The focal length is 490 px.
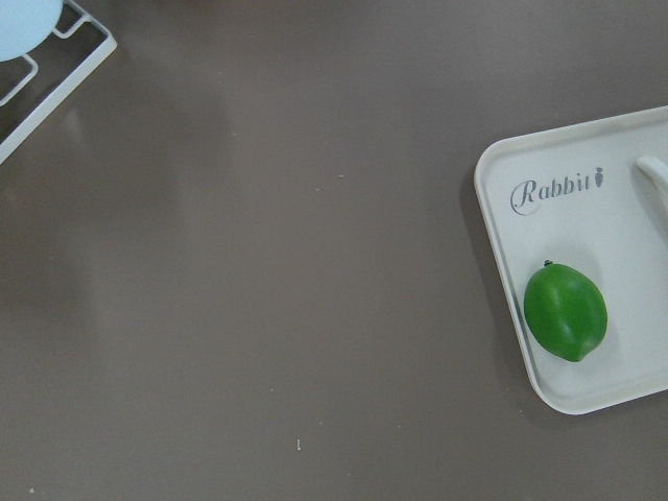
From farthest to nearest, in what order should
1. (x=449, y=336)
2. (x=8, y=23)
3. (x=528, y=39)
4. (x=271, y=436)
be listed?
(x=528, y=39) → (x=449, y=336) → (x=271, y=436) → (x=8, y=23)

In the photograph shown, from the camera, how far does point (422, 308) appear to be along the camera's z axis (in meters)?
0.381

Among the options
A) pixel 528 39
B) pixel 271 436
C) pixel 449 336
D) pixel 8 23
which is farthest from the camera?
pixel 528 39

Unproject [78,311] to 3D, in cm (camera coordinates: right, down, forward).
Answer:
(-18.6, 4.2, 35.3)

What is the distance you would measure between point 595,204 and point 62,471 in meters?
0.457

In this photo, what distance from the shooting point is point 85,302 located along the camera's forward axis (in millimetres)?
355

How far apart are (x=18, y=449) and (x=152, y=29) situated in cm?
32.8

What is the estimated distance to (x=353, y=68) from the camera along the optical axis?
0.399m

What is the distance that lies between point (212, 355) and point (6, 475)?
0.160 m

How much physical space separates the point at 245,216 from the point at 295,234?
41 mm

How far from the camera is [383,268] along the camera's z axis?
1.251 ft

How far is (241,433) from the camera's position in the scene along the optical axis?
13.95 inches

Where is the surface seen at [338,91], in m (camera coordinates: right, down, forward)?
(0.003, -0.132, 0.396)

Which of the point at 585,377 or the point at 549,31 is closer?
the point at 585,377

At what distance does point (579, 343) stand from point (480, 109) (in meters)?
0.203

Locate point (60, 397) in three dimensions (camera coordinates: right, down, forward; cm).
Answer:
(-19.5, 10.2, 34.5)

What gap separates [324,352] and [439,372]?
3.59 inches

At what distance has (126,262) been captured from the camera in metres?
0.361

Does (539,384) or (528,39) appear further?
(528,39)

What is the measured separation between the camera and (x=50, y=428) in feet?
1.120

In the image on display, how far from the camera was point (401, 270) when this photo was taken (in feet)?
1.255

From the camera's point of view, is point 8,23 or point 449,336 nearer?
point 8,23

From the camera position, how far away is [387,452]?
14.31 inches
